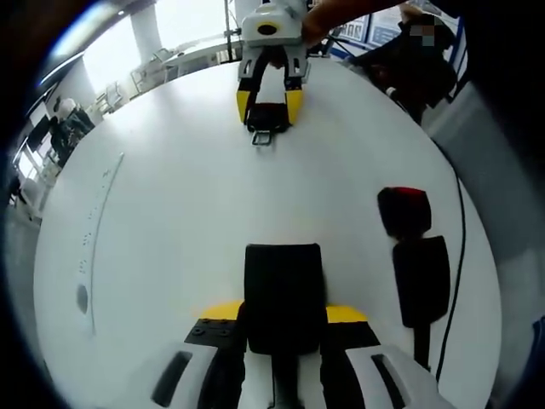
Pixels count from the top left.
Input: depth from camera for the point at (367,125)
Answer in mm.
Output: Relative to the camera, the point at (367,125) sits at a depth of 225 millimetres.
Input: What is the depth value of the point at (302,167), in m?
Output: The camera sees the point at (302,167) at a depth of 0.183 metres.
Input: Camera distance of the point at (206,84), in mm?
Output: The point at (206,84) lies at roughly 323 millimetres from the camera.
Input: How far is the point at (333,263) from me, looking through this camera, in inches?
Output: From the viewpoint of this photo, the point at (333,263) is 5.4 inches away.
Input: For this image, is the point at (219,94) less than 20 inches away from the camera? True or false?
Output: True.
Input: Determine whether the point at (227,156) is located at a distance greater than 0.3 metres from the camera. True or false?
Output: False.
